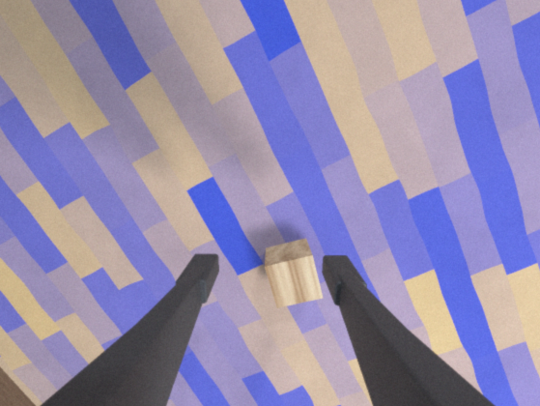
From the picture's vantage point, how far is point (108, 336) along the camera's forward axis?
0.709 feet

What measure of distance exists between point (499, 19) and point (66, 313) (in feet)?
1.239

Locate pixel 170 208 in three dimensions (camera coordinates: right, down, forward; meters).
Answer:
(-0.075, 0.004, 0.191)

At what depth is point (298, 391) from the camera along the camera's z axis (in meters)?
0.226

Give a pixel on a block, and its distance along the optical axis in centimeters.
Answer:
(292,274), 16.7 centimeters

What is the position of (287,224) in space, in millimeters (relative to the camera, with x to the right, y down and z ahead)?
(13, 17, 193)

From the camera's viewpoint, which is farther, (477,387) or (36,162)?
(477,387)

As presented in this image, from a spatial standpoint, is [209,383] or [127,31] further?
[209,383]

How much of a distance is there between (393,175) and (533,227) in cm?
11.2

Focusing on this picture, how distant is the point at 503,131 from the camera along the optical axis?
17.8 centimetres

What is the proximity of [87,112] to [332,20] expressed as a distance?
6.80 inches

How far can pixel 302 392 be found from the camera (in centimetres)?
22.6

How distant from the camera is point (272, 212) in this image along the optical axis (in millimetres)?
191

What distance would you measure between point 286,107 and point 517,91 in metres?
0.148

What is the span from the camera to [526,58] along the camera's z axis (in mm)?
169

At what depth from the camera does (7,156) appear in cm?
18.4

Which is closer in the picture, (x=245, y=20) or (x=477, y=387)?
(x=245, y=20)

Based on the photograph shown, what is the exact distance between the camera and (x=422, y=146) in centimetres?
18.0
